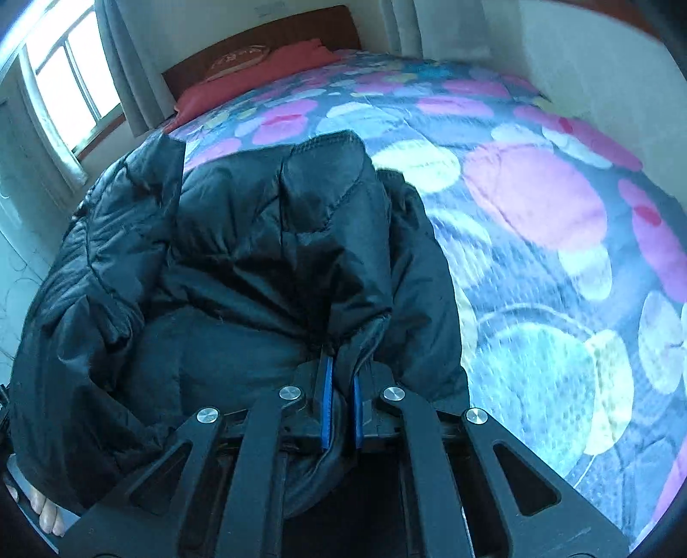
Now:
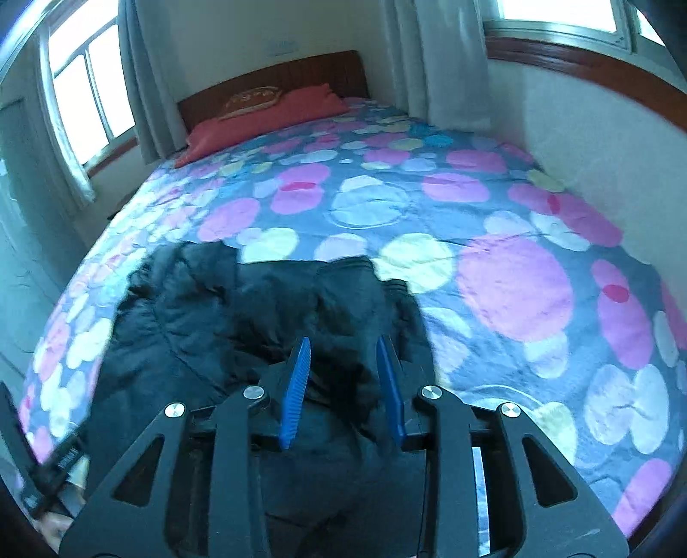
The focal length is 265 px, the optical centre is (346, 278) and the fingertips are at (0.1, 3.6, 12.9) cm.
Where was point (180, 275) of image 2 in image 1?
[118, 180]
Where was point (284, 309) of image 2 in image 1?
[236, 203]
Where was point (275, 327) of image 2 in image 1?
[224, 229]
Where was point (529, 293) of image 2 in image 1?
[554, 201]
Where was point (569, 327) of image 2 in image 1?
[607, 241]
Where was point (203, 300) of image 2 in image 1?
[137, 202]
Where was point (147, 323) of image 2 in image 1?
[75, 238]
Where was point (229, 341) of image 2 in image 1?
[162, 247]
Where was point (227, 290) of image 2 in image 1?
[165, 186]
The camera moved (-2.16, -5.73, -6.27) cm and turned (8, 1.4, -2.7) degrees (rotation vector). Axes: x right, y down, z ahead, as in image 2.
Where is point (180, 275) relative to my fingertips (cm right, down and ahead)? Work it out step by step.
Same point in image 1: (118, 180)
Lens distortion: too large to triangulate
Estimated depth: about 20.1 cm
Right of the camera: about -14.7 cm
Down from the camera: about -0.3 cm
From the fingertips = (right, down, depth) - fingertips = (-14.7, -0.3, 20.1) - (0.1, 3.6, 12.9) = (-14.8, -3.9, 7.2) cm
Between the fingers? no
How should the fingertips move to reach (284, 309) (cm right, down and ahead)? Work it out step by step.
Same point in image 1: (236, 203)
Lens distortion: too large to triangulate
Estimated depth: about 21.2 cm
Right of the camera = (x - centre x) * depth / focal length = (284 - 346) * 21.2 / 265 = -5.0 cm
Down from the camera = (y - centre y) * depth / focal length = (309 - 278) * 21.2 / 265 = 2.5 cm
From the fingertips = (right, down, depth) - fingertips = (-5.0, 2.5, 21.2) - (0.1, 3.6, 12.9) = (-5.1, -1.1, 8.3) cm
Between the fingers? no
